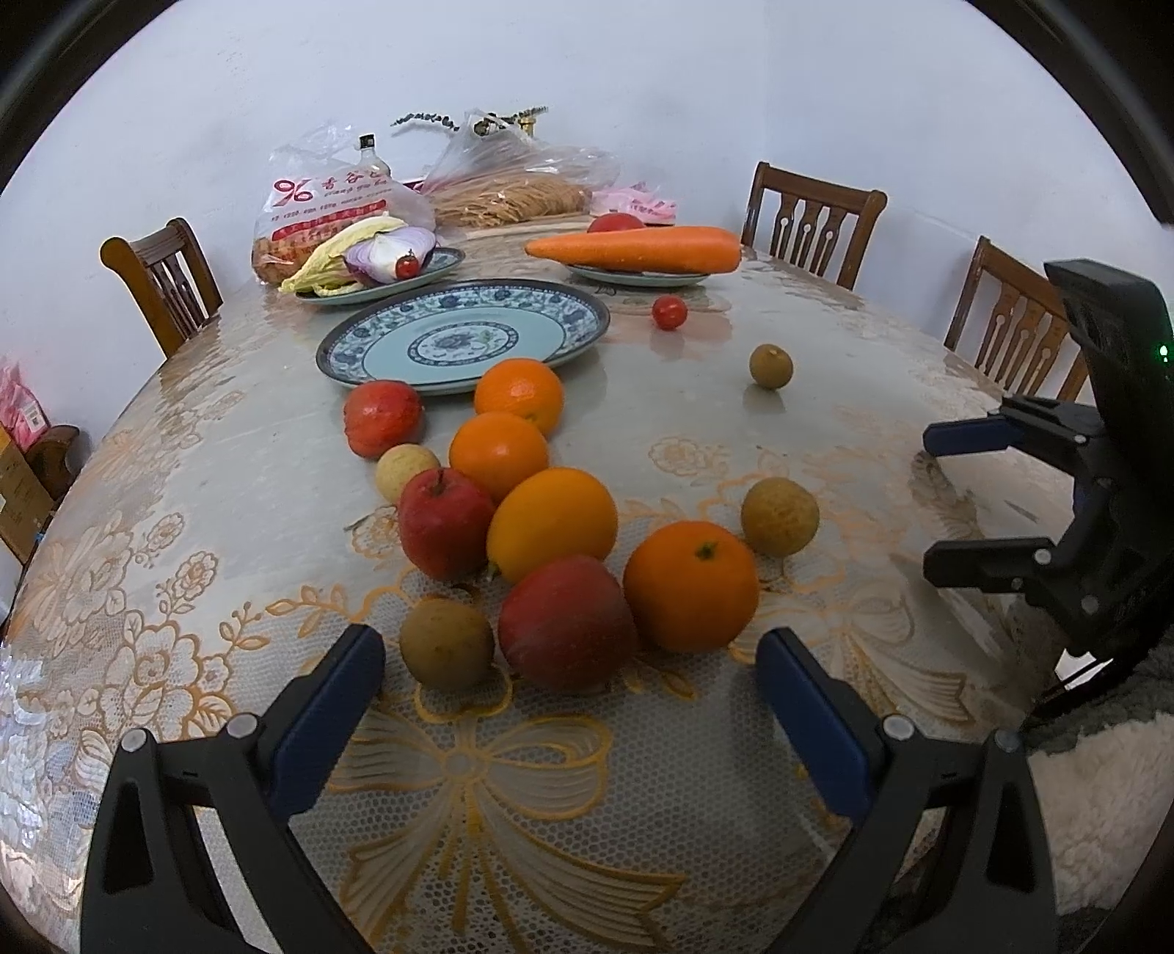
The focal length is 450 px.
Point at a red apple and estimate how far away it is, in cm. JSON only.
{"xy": [567, 621], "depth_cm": 9.2}
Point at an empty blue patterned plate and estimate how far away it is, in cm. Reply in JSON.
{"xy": [464, 340], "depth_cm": 25.8}
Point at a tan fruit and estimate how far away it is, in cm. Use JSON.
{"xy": [446, 643], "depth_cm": 9.7}
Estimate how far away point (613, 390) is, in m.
0.220
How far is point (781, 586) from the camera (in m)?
0.132
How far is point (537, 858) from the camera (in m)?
0.076
